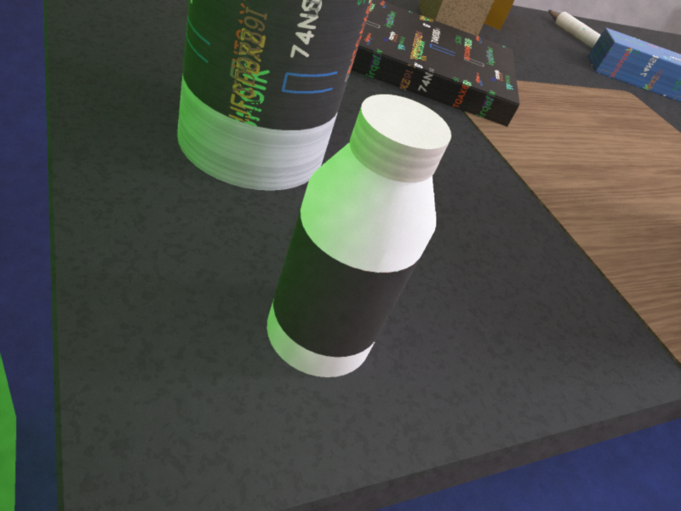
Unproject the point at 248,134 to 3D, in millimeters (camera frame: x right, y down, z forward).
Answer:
(-47, -62, 280)

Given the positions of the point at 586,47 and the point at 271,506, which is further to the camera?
the point at 586,47

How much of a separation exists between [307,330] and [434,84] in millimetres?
292

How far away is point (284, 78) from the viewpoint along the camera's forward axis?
0.260 m

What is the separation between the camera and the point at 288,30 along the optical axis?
9.59 inches

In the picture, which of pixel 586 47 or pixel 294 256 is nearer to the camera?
pixel 294 256

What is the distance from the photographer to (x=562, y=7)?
2.738 meters

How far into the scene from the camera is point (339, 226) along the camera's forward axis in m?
0.178

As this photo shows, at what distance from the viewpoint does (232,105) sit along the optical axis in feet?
0.887

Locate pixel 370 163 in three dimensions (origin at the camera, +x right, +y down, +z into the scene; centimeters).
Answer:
(0.9, -2.8, 17.0)

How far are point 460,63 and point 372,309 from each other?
328 mm

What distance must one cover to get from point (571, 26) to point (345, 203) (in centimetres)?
64.4

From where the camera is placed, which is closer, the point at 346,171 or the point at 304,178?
the point at 346,171

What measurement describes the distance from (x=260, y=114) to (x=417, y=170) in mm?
128

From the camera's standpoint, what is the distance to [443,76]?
0.432 m

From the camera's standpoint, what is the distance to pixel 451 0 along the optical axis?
540mm

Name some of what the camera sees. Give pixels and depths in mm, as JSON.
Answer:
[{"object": "book", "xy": [438, 62], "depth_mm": 449}]

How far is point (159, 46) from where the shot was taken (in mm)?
387
